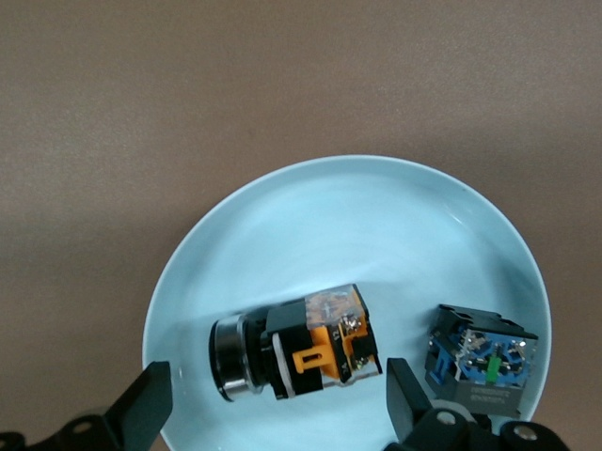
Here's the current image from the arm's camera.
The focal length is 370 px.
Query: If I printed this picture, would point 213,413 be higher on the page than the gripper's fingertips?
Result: No
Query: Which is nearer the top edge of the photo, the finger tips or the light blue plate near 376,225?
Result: The light blue plate near 376,225
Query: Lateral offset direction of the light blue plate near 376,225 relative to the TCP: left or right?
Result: Right
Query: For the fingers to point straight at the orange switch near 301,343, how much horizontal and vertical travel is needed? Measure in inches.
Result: Right by 0.4 in; up by 0.7 in
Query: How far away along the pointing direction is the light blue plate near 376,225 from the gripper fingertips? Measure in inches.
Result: ~0.5 in
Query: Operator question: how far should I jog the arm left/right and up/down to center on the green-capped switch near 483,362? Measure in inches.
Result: Right by 3.5 in; up by 0.2 in
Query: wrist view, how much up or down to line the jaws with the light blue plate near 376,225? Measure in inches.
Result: Up by 2.5 in
